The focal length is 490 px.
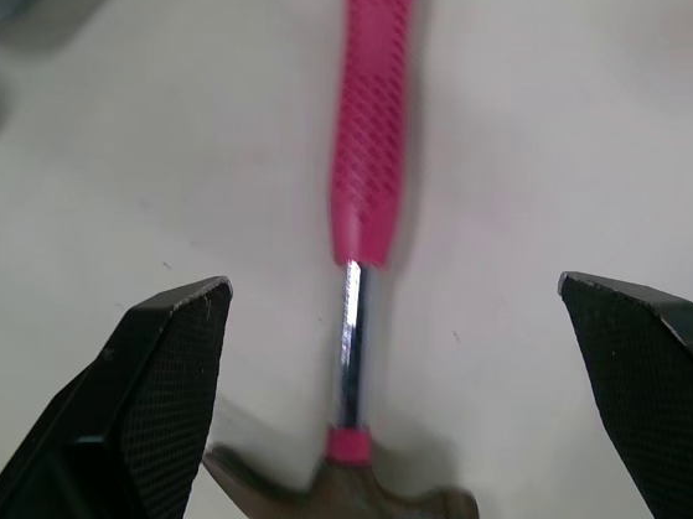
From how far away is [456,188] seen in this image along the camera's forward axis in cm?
15.2

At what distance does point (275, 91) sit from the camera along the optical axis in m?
0.154

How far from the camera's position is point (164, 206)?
0.480 feet

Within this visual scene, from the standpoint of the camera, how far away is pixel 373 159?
0.142 m

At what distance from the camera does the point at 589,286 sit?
0.296 ft

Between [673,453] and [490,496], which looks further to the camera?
[490,496]

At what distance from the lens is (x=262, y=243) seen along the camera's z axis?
5.76 inches

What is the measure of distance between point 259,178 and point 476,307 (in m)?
0.077

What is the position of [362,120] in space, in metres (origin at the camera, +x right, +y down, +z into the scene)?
(0.005, -0.041, 0.144)

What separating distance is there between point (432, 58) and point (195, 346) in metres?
0.124

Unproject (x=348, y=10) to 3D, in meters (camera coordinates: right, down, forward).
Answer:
(0.001, -0.083, 0.159)

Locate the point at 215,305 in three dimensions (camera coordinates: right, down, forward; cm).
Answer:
(-2.5, 0.9, 9.3)

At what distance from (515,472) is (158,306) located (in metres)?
0.109

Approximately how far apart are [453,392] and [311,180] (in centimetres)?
7.6

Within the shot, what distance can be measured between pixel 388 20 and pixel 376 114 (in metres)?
0.031

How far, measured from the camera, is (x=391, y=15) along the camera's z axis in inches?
5.84

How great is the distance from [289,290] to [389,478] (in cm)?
6.1

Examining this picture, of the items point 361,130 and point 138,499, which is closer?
point 138,499

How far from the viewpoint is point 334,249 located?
0.145 meters

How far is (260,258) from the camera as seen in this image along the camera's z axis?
14.6 centimetres

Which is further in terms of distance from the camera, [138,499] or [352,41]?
[352,41]
